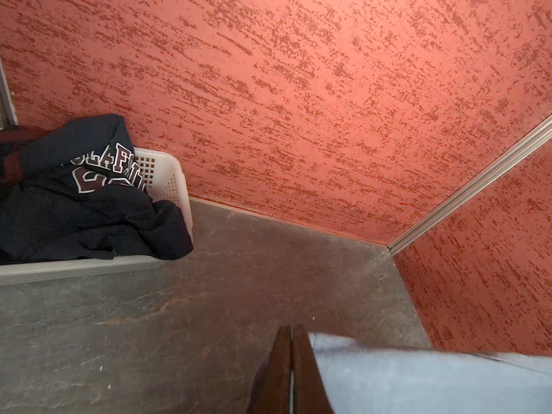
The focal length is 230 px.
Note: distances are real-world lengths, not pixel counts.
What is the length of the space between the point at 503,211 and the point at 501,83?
1.249 ft

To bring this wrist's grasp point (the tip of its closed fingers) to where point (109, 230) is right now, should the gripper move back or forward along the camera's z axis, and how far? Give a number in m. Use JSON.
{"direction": "forward", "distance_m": 0.296}

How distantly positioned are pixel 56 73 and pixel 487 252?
1.166m

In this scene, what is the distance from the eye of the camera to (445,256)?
2.677ft

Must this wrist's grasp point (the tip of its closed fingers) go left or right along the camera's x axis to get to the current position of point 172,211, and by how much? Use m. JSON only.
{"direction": "left", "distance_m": 0.188}

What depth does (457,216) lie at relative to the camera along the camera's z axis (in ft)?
2.637

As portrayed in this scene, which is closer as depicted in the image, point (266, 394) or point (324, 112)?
point (266, 394)

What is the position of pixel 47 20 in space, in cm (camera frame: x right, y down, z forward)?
(-36.4, -28.0, 39.6)

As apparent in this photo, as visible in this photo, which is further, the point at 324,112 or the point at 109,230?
the point at 324,112

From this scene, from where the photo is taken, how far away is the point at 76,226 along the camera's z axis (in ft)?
1.335

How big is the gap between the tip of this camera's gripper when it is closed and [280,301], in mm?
520

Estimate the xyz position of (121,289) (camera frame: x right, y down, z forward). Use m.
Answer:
(-0.288, 0.144, 0.457)

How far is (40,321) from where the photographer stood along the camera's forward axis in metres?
0.386

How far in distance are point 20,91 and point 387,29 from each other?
700mm

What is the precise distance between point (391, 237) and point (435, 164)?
14.22 inches

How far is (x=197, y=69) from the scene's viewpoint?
45.7cm

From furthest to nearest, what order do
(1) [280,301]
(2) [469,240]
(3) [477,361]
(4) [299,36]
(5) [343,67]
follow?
(2) [469,240]
(1) [280,301]
(5) [343,67]
(4) [299,36]
(3) [477,361]

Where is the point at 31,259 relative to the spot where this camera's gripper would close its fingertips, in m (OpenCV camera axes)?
(-0.351, 0.019, 0.260)

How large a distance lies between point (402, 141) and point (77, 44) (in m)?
0.714

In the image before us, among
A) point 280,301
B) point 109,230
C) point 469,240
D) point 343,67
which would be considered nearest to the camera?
point 109,230

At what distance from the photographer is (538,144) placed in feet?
2.088

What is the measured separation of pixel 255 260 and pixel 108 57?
19.42 inches

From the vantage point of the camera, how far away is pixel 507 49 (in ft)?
1.523

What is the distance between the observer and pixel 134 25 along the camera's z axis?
0.405m

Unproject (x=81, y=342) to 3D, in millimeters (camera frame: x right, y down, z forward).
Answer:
(-306, 201, 391)

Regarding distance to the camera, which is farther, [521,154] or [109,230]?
[521,154]

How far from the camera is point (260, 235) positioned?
690 millimetres
